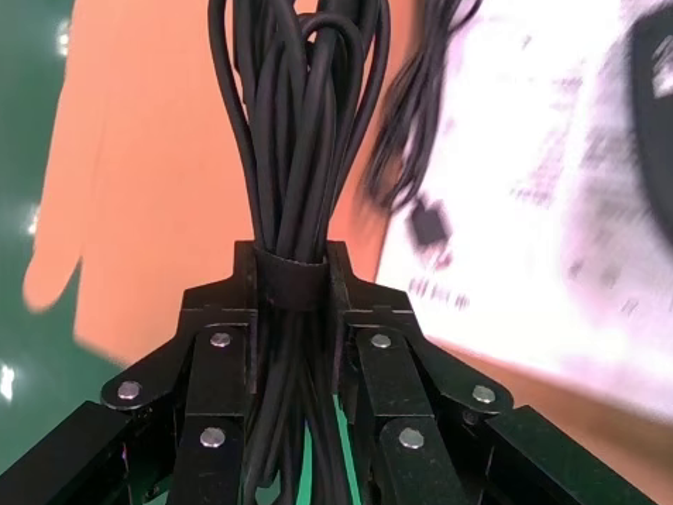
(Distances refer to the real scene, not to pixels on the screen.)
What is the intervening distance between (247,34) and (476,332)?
184mm

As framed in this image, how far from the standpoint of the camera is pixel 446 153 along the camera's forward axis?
28.8cm

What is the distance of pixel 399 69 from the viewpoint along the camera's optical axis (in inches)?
11.86

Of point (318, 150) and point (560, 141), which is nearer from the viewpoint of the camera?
point (318, 150)

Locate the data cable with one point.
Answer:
(298,75)

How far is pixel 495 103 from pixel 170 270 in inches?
8.18

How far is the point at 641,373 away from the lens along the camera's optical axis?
0.25m

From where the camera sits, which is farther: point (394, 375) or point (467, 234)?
point (467, 234)

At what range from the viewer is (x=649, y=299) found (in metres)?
0.24

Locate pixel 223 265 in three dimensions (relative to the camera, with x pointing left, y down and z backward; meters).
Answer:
(0.065, 0.008, -0.346)

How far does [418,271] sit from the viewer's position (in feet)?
0.98

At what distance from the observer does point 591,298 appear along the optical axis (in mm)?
255

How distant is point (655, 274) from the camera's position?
0.797 feet

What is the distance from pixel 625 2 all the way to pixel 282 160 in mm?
174

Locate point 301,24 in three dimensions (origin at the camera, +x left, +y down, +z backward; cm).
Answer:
(0.8, -5.0, -13.5)

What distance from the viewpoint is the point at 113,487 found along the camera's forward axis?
0.10 metres

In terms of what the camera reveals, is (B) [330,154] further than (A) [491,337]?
No

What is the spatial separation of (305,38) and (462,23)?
16.8 cm
